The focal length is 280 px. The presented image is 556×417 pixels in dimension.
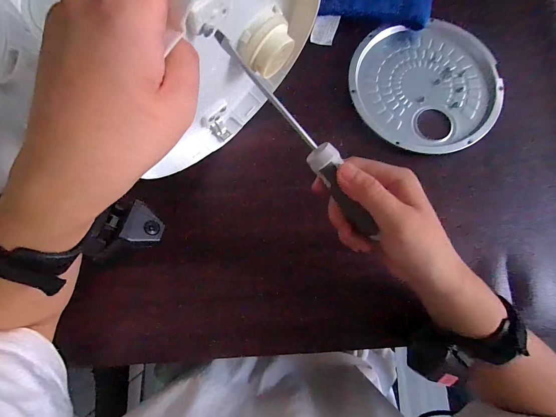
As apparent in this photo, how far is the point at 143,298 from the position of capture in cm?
33.1

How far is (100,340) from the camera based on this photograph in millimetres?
296

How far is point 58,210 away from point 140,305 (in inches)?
8.88

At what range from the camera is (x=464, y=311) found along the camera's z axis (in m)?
0.219

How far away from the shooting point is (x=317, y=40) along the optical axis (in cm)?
37.1

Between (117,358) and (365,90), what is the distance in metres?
0.419

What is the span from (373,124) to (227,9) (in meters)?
0.216

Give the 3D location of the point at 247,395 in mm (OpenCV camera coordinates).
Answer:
(-34, 207, 313)

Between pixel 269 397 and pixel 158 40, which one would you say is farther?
pixel 269 397

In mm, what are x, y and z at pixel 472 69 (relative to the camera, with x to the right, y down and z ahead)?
(245, -175, 357)

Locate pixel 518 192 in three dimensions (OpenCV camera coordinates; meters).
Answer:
(0.288, -0.019, 0.340)

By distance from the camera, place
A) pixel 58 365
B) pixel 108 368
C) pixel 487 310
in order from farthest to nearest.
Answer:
1. pixel 108 368
2. pixel 58 365
3. pixel 487 310

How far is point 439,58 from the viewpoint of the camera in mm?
364

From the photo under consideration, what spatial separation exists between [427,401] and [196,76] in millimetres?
547

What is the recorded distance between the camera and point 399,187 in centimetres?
20.5

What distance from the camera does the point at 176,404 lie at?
0.275 meters

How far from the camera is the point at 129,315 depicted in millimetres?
319

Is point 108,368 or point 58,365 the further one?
point 108,368

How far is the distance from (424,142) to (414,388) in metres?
0.414

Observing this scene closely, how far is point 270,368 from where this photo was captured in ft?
1.224

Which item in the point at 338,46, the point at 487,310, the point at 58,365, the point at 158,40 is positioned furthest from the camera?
the point at 338,46

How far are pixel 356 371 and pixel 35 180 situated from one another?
0.398 metres

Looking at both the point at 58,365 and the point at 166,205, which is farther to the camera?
the point at 166,205
